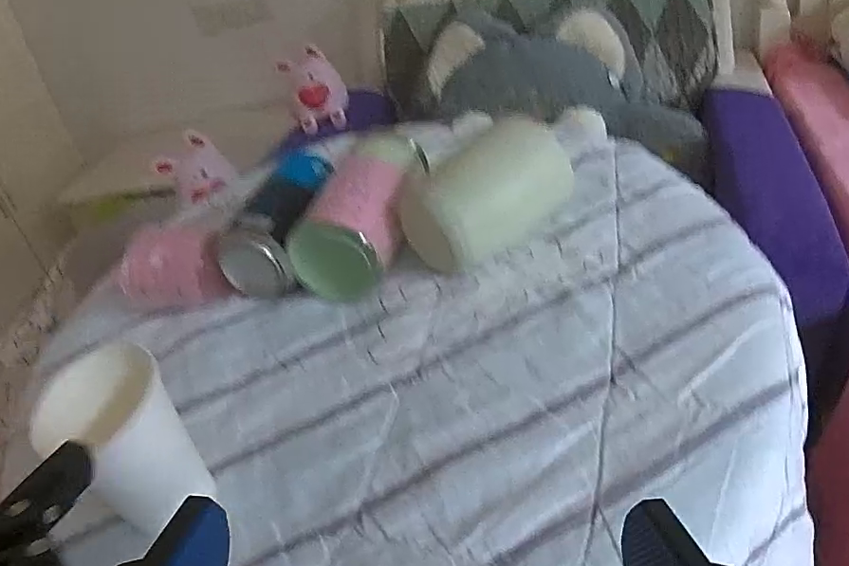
To push the white paper cup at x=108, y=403 out of the shot without it ever being centred, should the camera turn right or left?
Right.

If the camera had to face away from the white paper cup, which way would it rotate, left or right?
Right.

